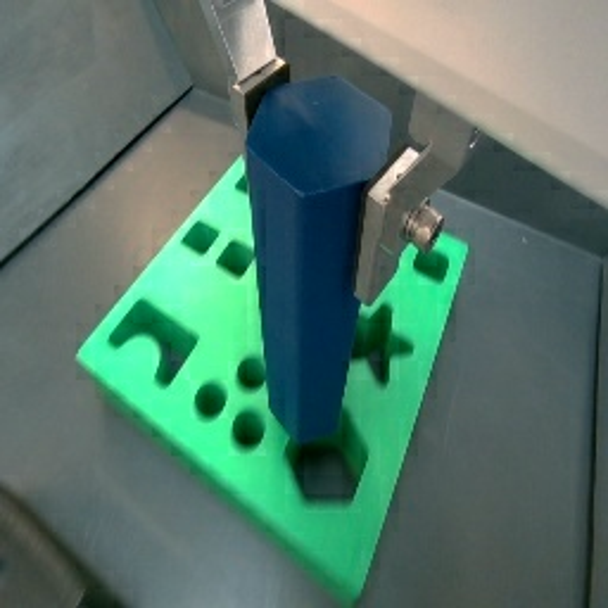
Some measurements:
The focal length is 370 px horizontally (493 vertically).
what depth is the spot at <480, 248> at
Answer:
About 39.4 centimetres.
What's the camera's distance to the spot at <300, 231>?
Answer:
About 11.9 centimetres.
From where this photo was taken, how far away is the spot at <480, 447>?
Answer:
About 29.2 centimetres.
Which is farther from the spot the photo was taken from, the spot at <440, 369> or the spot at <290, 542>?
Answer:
The spot at <440, 369>.
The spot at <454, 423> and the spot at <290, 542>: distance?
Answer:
About 16.0 centimetres.
